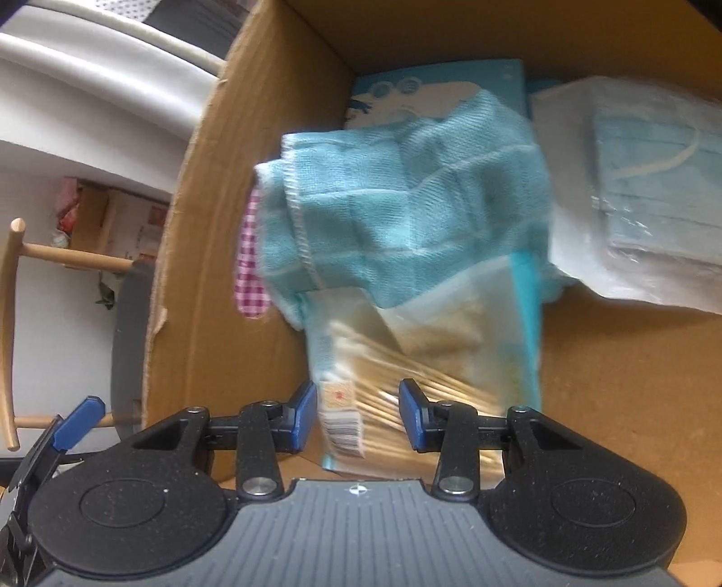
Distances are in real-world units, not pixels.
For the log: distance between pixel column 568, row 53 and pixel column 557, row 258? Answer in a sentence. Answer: The distance separating pixel column 568, row 53 and pixel column 557, row 258 is roughly 4.5 inches.
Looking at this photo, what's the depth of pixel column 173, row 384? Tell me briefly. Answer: Pixel column 173, row 384 is at a depth of 4.9 inches.
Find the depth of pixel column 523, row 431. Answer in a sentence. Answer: In this image, the depth of pixel column 523, row 431 is roughly 3.1 inches.
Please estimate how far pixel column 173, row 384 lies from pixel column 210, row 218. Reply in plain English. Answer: Straight-line distance, pixel column 173, row 384 to pixel column 210, row 218: 2.9 inches.
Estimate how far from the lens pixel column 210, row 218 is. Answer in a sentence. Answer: The camera sees pixel column 210, row 218 at a depth of 5.1 inches.
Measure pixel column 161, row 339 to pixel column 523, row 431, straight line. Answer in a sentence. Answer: The distance separating pixel column 161, row 339 and pixel column 523, row 431 is roughly 5.2 inches.
